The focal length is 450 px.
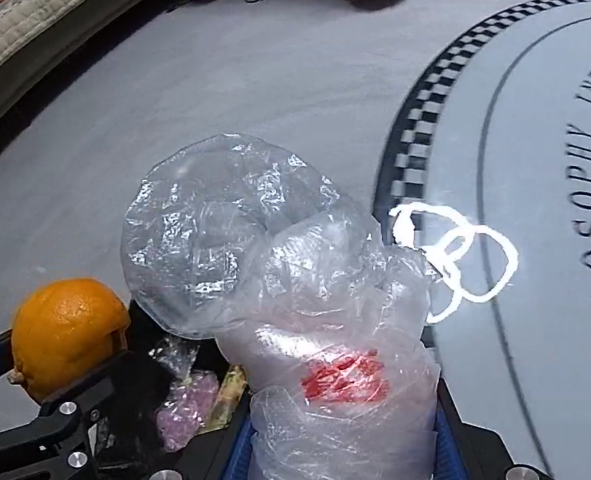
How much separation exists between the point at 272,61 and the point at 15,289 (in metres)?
0.914

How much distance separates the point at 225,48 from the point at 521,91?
1200 millimetres

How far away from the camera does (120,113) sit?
126.1cm

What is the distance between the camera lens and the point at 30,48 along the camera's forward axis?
1.262 m

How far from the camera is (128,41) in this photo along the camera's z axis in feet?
5.205

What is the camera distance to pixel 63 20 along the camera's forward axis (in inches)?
51.43

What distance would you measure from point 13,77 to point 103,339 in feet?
5.088

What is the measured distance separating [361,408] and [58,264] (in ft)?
3.404

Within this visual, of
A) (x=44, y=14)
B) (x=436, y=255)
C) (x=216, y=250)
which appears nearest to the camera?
(x=216, y=250)

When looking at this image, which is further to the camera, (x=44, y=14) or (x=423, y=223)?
(x=44, y=14)

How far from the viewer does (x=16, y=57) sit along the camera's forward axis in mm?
1234

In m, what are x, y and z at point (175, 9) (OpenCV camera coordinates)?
(-0.519, -0.966, 1.655)

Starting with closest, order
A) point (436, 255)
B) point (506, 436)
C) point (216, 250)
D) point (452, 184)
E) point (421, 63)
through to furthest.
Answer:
point (216, 250), point (506, 436), point (436, 255), point (452, 184), point (421, 63)

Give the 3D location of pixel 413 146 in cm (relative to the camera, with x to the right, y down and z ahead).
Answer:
(8.0, -6.6, 29.8)

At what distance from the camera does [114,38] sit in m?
1.651

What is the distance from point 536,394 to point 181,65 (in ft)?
4.600

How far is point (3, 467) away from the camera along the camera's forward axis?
0.122 meters

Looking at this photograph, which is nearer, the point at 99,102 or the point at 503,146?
the point at 503,146

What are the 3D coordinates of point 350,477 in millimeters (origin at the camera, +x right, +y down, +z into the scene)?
(12, 55, 94)

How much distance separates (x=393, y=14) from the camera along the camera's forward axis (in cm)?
124.9

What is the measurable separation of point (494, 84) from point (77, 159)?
1176 mm

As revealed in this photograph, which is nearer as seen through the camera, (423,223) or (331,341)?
(331,341)

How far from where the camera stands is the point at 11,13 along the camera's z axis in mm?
1111
